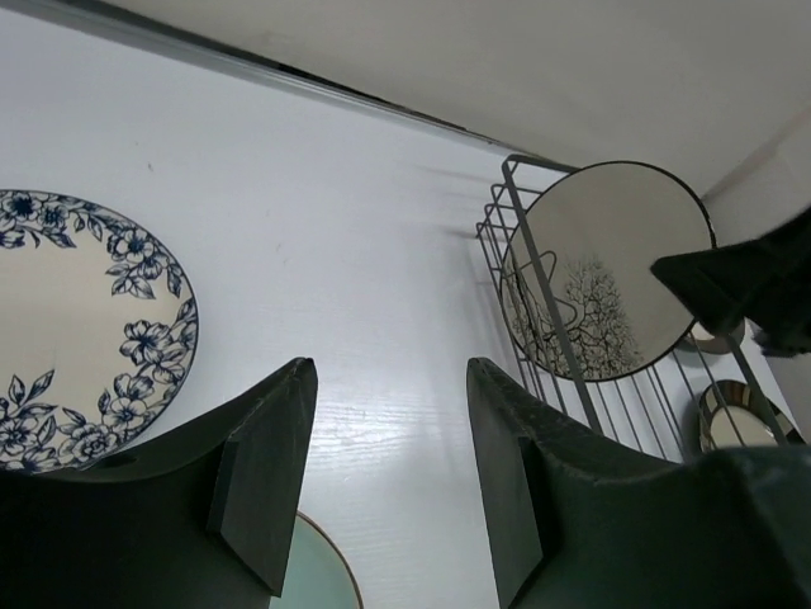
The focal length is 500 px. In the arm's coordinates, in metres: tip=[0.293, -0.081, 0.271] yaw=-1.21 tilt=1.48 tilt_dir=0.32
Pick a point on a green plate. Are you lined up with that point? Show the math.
Green plate: pixel (319, 580)
Spot straight below the gripper: (246, 519)
Gap right in the image ≈ 0.054 m
Gap up in the image ≈ -0.036 m
Image right, in the arm's axes = (cos(yaw), sin(yaw)) = (cos(-1.21), sin(-1.21)) = (0.353, -0.936)
Image up, in the arm's axes = (-sin(yaw), cos(yaw)) = (0.936, 0.353)
Move = gap right × image right + gap up × image up = 0.054 × (0.353, -0.936) + (-0.036) × (0.936, 0.353) = (-0.015, -0.063) m
Target = tip + move = (0.293, -0.081) + (-0.015, -0.063) = (0.278, -0.144) m
Length of the move = √((-0.015)² + (-0.063)²) = 0.065 m
Lined up (within 0.02 m)? 0.065 ≥ 0.02, so no
